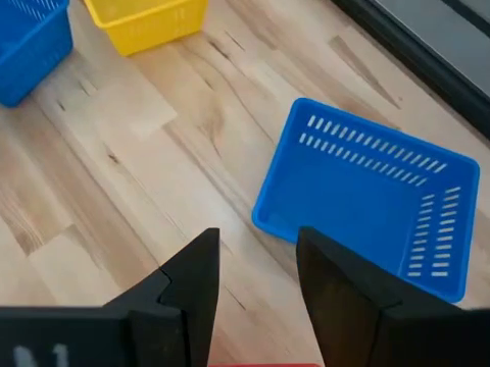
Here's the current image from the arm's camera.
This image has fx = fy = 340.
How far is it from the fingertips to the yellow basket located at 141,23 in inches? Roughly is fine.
Close to 11 inches.
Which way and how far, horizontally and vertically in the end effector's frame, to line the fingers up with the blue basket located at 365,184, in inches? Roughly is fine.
You'd move 5 inches to the right and 2 inches down.
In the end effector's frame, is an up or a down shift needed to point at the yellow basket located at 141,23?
It's up in the gripper's frame.
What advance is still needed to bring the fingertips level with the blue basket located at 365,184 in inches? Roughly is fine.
7 inches in the pointing direction.
